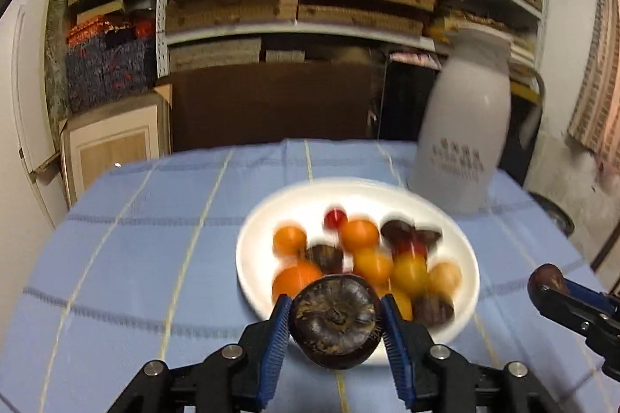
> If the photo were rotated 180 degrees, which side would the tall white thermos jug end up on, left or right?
Left
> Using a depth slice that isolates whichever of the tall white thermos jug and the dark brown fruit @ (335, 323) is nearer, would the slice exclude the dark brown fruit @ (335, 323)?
No
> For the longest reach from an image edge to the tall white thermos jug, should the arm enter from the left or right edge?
Left
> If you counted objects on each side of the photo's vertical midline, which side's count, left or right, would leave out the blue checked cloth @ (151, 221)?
Right
